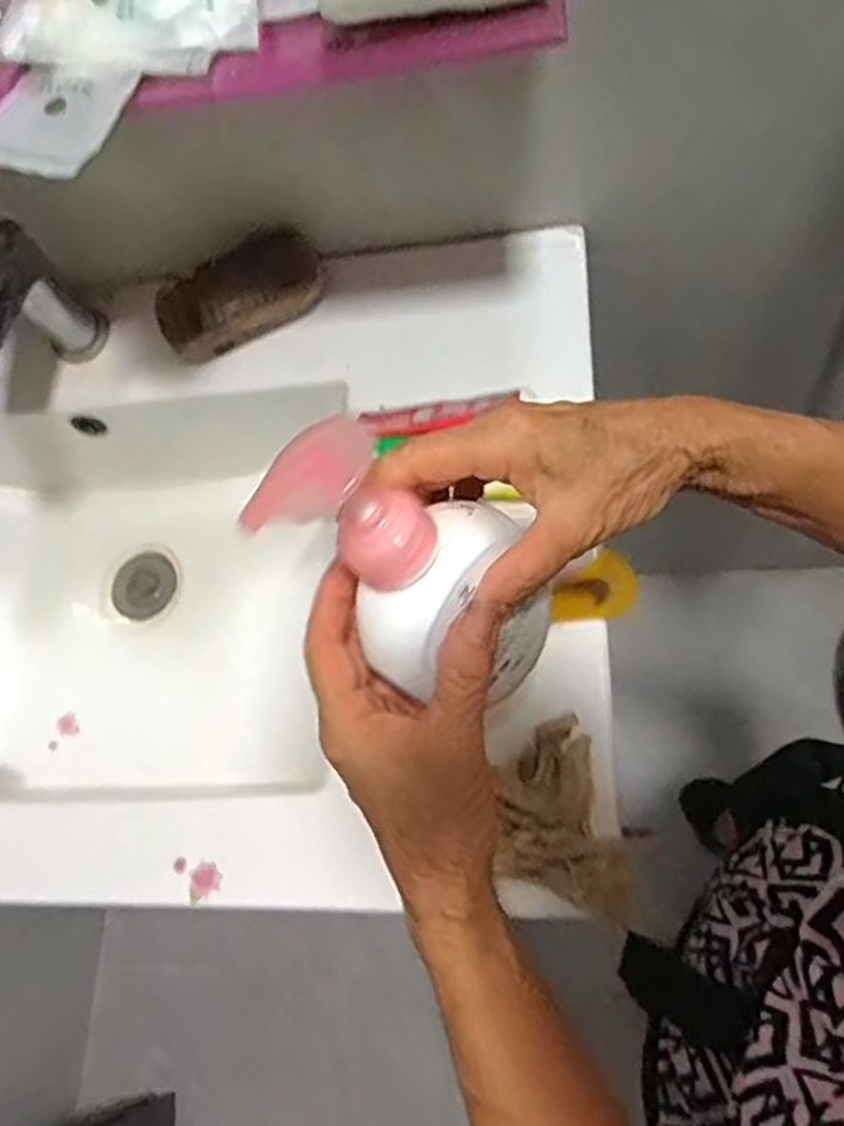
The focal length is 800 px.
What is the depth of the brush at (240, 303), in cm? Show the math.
Opposite edges: (166, 342), (318, 251)
Real size across the view ≈ 13.1 cm
Size in the image = √((318 - 166)² + (342 - 251)²) = 177 px
Depth = focal length × real size / size in the image = 800 × 13.1 / 177 = 59.2 cm
